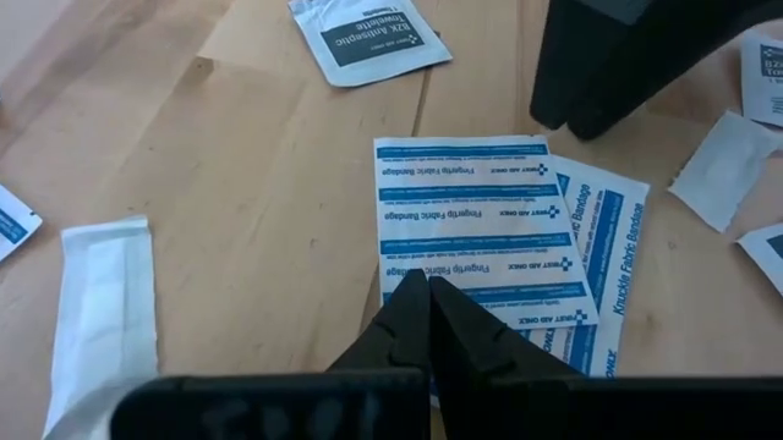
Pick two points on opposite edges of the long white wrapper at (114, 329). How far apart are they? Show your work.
Real size: about 2.4 cm
Endpoints: (56, 324), (155, 333)
Size in pixels = sqrt((155 - 56)^2 + (333 - 324)^2) = 99 px
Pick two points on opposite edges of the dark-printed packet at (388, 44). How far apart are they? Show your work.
Real size: about 5.4 cm
Endpoints: (307, 44), (444, 44)
Size in pixels = 444 - 307 = 137 px
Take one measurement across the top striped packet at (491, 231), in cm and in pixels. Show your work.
Real size: about 6.1 cm
Endpoints: (379, 236), (572, 229)
Size in pixels = sqrt((572 - 379)^2 + (236 - 229)^2) = 193 px
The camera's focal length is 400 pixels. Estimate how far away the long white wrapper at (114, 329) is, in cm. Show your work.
Depth = focal length * real size / size in pixels = 400 * 2.4 / 99 = 9.7 cm
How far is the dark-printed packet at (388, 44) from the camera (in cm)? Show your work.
Depth = focal length * real size / size in pixels = 400 * 5.4 / 137 = 15.8 cm
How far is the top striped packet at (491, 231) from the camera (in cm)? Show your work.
Depth = focal length * real size / size in pixels = 400 * 6.1 / 193 = 12.6 cm
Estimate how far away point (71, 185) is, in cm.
11.6
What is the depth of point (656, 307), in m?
0.116
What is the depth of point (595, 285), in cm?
11.7
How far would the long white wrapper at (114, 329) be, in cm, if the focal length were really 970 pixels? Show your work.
Depth = focal length * real size / size in pixels = 970 * 2.4 / 99 = 23.5 cm
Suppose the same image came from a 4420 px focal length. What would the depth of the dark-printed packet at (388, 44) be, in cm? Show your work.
Depth = focal length * real size / size in pixels = 4420 * 5.4 / 137 = 174.2 cm
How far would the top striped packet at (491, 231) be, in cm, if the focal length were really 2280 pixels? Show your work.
Depth = focal length * real size / size in pixels = 2280 * 6.1 / 193 = 72.1 cm
